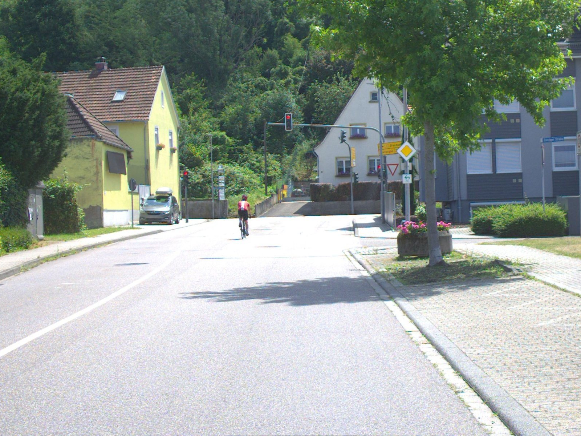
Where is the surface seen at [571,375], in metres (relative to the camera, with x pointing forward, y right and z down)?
(10.06, 2.27, 1.27)

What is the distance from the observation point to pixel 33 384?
401 inches

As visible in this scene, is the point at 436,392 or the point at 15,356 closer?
the point at 436,392

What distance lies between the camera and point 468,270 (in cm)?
2135

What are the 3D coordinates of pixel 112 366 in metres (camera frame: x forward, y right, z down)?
(11.17, -1.59, 1.32)

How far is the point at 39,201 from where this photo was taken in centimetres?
4231

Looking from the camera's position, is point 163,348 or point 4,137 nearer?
point 163,348

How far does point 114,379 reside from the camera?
10.4m

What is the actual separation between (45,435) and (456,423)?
2715 mm

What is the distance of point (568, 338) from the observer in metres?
12.2

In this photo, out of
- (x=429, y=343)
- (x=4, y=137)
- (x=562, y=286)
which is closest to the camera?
(x=429, y=343)

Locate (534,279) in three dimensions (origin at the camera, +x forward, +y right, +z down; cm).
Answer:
(1923, 378, 94)

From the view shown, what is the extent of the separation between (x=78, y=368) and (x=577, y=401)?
4.47 metres

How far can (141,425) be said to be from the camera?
27.5 ft

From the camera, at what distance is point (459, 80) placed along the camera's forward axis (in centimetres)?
2074

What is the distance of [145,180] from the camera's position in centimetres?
6202

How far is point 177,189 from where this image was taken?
230 ft

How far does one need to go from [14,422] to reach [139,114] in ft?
221

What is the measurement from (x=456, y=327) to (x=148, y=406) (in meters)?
5.83

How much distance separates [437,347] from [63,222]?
1492 inches

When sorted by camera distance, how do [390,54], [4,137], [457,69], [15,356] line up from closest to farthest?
[15,356] < [457,69] < [390,54] < [4,137]

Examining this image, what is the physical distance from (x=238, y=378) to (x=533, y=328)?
13.6 ft

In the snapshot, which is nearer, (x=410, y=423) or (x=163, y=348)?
(x=410, y=423)
